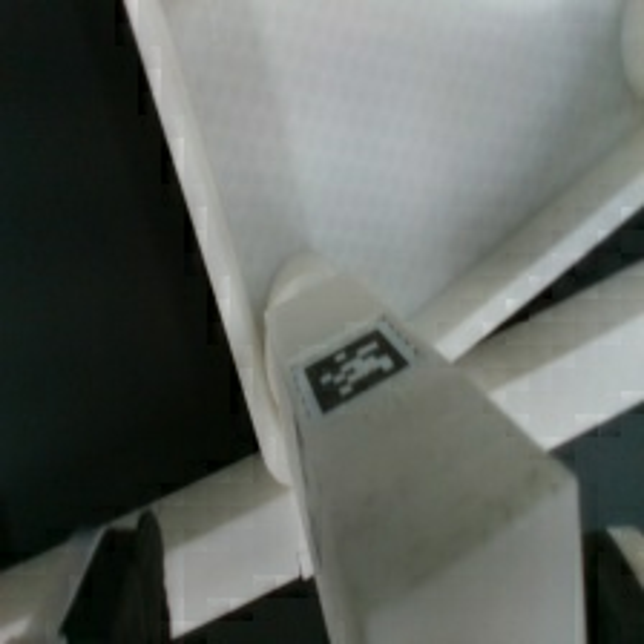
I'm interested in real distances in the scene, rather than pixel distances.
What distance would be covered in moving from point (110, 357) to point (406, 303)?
0.124 meters

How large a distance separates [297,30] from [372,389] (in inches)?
4.14

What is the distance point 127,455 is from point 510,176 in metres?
0.175

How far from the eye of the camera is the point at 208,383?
0.192 metres

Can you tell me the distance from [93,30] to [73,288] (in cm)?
5.7

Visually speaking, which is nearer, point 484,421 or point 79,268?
point 484,421

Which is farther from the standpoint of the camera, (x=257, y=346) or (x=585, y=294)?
(x=585, y=294)

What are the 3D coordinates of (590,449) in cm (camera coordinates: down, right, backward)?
(3.6, 12.7, -21.9)

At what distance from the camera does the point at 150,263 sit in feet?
0.599

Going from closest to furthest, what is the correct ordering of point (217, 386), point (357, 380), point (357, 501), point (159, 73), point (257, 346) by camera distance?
point (357, 501)
point (357, 380)
point (159, 73)
point (257, 346)
point (217, 386)

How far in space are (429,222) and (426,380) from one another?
0.339 ft

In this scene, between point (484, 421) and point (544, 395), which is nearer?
point (484, 421)

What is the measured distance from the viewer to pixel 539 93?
0.190 meters

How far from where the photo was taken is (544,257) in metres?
0.174

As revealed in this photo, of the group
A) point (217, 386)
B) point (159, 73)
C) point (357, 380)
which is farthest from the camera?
point (217, 386)

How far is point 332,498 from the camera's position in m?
0.080

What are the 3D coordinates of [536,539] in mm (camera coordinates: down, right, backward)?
(18, 30, -65)

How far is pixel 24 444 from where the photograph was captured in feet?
0.613

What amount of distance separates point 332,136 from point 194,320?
0.232 ft

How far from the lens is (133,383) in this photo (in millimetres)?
189

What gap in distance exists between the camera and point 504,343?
19.7 cm

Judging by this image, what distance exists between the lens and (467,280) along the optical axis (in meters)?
0.192

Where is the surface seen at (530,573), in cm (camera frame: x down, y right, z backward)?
(2.1, 2.9, -6.6)
